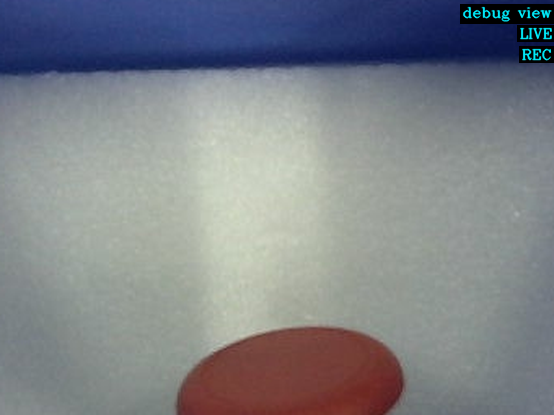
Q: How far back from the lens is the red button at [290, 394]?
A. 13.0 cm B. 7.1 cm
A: A. 13.0 cm
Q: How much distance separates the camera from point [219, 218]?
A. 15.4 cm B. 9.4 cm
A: A. 15.4 cm
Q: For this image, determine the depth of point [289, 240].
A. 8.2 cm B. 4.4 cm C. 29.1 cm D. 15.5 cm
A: D. 15.5 cm
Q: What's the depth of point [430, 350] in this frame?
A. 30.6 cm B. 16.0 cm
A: B. 16.0 cm
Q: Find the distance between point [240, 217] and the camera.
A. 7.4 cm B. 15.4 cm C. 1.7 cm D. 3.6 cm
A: B. 15.4 cm
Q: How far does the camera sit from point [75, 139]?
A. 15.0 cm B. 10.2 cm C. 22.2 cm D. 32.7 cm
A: A. 15.0 cm
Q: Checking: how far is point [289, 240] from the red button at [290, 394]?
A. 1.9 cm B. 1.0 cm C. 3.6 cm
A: C. 3.6 cm
